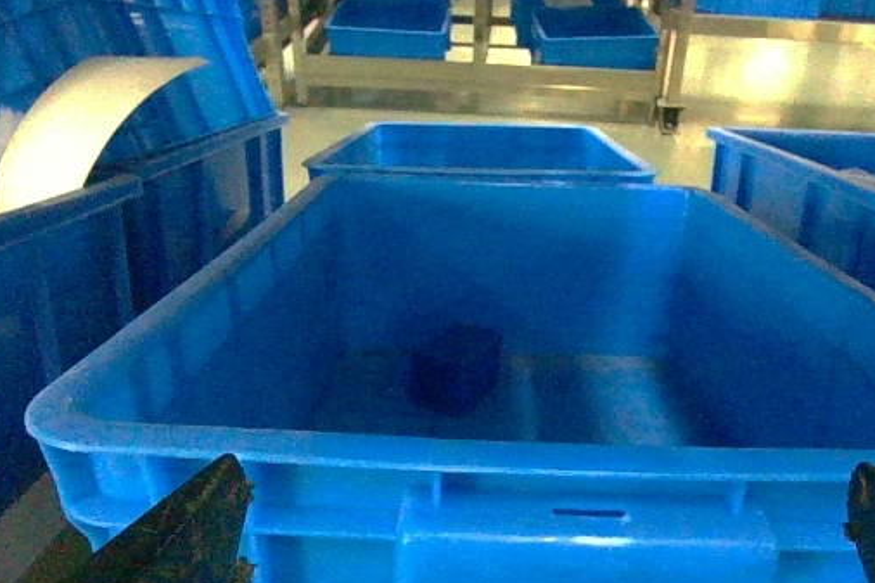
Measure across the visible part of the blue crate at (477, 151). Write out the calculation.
Actual size ≈ 31.3 cm
Edge pixels: (327, 150), (630, 153)
Size in pixels = √((630 - 327)² + (153 - 150)²) = 303 px
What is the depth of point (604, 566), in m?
0.187
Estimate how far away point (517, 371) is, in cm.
59.0
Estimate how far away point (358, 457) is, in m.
0.177
